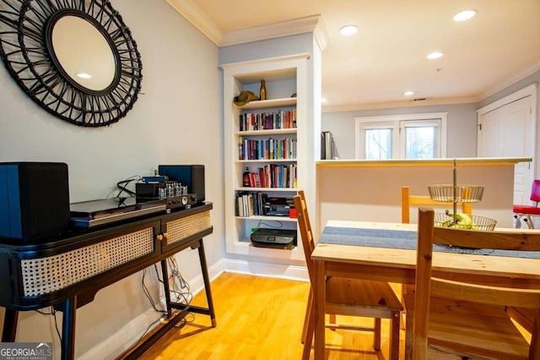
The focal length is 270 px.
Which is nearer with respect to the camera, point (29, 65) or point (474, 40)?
point (29, 65)

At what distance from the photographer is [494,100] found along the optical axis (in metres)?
4.55

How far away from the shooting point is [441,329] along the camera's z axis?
1023mm

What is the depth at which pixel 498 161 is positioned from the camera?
1.96m

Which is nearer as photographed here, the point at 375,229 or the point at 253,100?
the point at 375,229

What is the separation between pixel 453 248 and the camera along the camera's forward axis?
1186mm

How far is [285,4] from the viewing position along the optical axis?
6.96 feet

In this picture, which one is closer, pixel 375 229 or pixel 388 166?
pixel 375 229

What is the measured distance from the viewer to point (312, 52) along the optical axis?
7.77ft

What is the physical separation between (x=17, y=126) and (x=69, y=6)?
63 centimetres

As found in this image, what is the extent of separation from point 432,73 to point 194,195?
3.79 meters

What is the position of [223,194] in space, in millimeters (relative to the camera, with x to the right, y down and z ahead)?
(-462, 146, 2693)

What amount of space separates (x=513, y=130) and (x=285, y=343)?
4.54 meters

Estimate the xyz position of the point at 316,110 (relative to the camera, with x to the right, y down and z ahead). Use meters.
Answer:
(0.43, -0.64, 2.50)

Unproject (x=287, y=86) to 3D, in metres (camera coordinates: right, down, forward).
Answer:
(0.17, -0.92, 2.71)

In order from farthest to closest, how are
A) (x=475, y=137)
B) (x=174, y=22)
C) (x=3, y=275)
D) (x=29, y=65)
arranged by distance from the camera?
(x=475, y=137) → (x=174, y=22) → (x=29, y=65) → (x=3, y=275)

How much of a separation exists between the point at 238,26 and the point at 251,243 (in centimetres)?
199

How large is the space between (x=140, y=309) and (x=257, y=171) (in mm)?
1563

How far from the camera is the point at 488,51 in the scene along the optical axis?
3033mm

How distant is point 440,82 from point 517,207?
2.07 m

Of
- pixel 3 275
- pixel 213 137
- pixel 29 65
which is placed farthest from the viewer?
pixel 213 137

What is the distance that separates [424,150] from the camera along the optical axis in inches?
218

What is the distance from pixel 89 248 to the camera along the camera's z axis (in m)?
0.95
